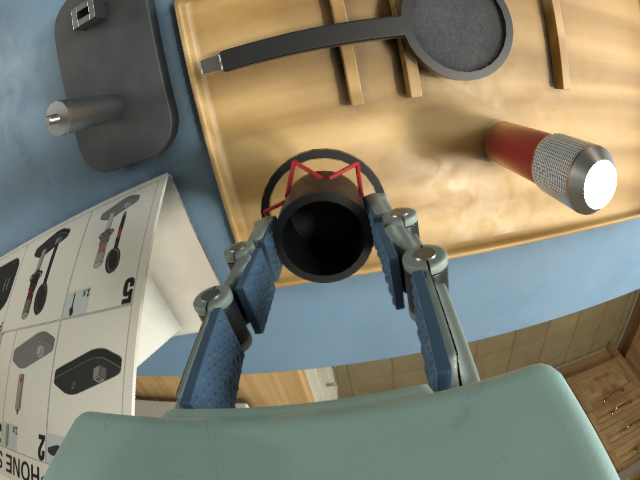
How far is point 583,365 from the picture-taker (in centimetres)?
156.5

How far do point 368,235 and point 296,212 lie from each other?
0.187 feet

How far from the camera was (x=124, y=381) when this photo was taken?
7.18 inches

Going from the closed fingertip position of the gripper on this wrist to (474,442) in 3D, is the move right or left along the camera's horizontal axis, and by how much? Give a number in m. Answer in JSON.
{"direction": "right", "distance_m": 0.018}

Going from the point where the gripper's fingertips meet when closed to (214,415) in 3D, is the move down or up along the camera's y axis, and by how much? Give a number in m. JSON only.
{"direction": "down", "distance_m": 0.033}

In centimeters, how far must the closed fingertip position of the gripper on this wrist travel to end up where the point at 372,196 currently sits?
3.5

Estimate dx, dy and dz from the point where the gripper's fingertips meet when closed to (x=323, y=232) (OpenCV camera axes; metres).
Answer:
(0.001, -0.005, 0.042)

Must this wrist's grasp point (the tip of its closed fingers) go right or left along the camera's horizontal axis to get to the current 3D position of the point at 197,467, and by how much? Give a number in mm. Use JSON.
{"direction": "left", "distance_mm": 20}

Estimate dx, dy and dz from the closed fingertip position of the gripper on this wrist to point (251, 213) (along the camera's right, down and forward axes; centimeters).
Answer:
(-6.8, -2.6, 14.2)

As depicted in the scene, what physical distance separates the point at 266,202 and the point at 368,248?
7.3cm

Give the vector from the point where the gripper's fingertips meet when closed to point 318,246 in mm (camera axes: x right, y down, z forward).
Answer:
(-3, 4, 41)

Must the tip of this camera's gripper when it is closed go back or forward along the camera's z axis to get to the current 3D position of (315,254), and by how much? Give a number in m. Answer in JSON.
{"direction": "forward", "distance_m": 0.030}

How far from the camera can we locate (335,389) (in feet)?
3.48

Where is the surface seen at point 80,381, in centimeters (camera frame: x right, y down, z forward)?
(-18.4, 10.8, 19.1)

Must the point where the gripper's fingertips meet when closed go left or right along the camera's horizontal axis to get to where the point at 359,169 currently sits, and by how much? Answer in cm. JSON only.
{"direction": "right", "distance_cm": 2.2}

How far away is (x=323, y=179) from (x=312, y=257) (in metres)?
0.05

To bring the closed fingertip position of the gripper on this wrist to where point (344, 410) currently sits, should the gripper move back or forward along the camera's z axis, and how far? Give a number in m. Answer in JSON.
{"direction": "back", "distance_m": 0.125}

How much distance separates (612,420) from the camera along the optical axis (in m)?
1.10

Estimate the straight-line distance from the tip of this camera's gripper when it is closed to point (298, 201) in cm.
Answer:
2.5

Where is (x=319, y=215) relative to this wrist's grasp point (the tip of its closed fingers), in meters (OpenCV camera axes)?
(-0.002, -0.016, 0.037)
